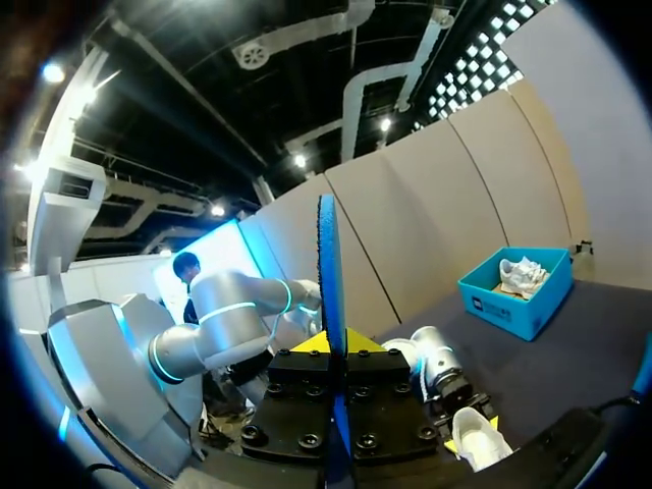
How far from the camera would you say the spot at pixel x=372, y=262 is in meters?

1.98

Which one is more distant from the lens: the spot at pixel x=218, y=379 or the spot at pixel x=442, y=386?

spot at pixel x=218, y=379

Judging by depth only, is the spot at pixel x=357, y=70 nearer to the viewer than the spot at pixel x=237, y=405? Return a boolean.

False

Is it more than 8 m from the camera to the spot at pixel x=369, y=133? Return a boolean.

False

Depth estimate for the spot at pixel x=273, y=267, please. Give it in meters.

2.06

Now find how far the spot at pixel x=237, y=405 is from the spot at pixel x=372, y=262. Give it in meters.

2.37

